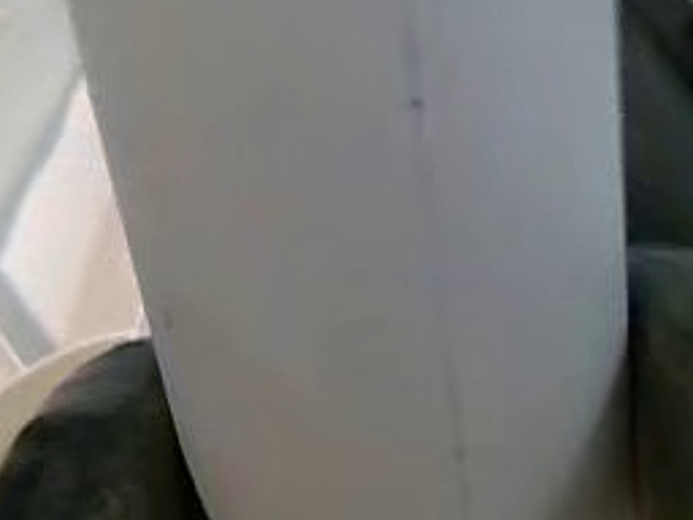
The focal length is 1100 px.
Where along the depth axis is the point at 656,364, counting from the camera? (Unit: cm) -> 7.9 cm
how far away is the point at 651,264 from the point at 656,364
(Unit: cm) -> 1.0 cm
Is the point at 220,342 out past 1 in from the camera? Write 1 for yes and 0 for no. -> 1
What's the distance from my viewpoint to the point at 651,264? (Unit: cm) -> 8.6 cm
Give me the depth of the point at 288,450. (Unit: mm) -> 70 mm
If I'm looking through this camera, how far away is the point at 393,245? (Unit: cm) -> 6.3 cm
